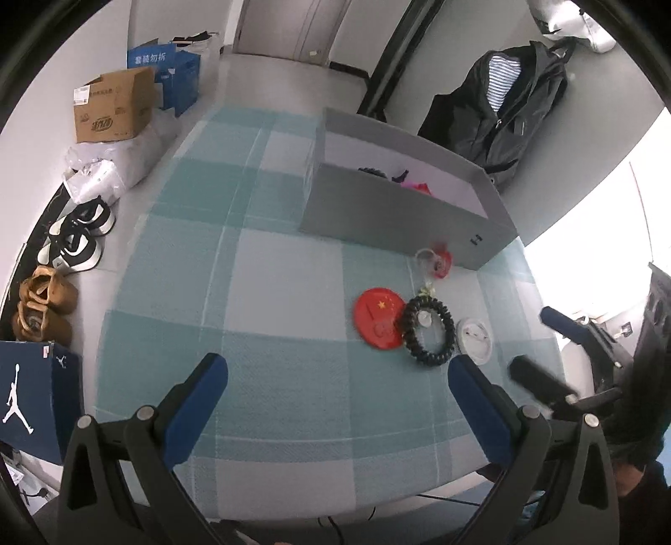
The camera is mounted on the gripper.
depth from camera for pixel (505,297)
Measure in cm.

~23.2 cm

Distance of pixel (277,413) from the lens? Measure in cm.

~12.2 cm

Compute the norm of the vector from pixel (477,381) to pixel (210,433). Measure in cm.

~12.5 cm

Which sits closer to the camera, pixel (389,136) or pixel (477,381), in this frame?

pixel (477,381)

